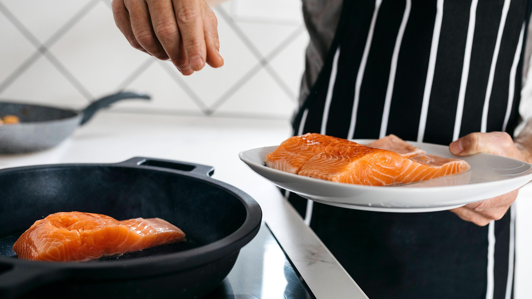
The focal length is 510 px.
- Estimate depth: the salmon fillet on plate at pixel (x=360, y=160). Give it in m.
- 0.361 meters
